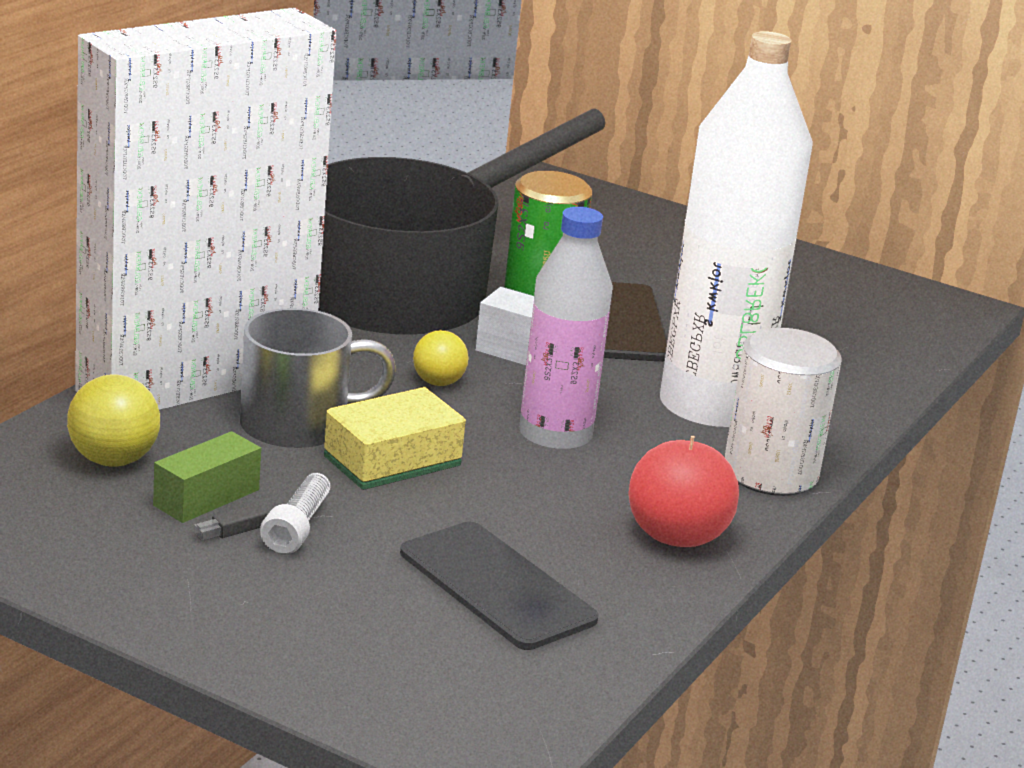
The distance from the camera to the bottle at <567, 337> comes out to 159 cm.
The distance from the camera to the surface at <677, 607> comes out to 145 cm.
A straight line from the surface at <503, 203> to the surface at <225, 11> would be 36 cm long.
